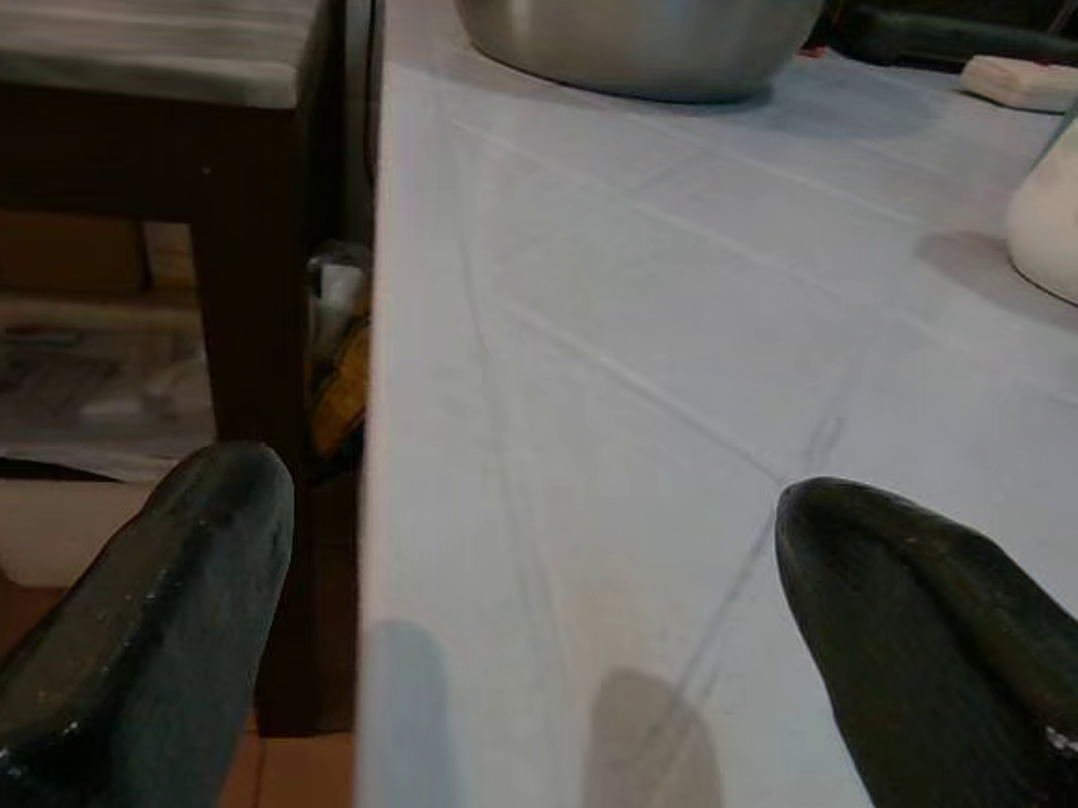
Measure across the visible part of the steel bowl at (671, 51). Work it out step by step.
True span ≈ 19.0 cm
Opposite edges: (481, 51), (795, 51)
Span in the image = 795 − 481 = 314 px
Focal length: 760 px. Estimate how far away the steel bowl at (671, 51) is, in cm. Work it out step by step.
Depth = focal length × true span ÷ span in the image = 760 × 19.0 ÷ 314 = 46.0 cm
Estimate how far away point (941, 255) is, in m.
0.312
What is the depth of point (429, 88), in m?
0.402
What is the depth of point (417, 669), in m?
0.127
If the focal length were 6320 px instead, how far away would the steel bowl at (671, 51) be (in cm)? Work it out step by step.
Depth = focal length × true span ÷ span in the image = 6320 × 19.0 ÷ 314 = 382.4 cm
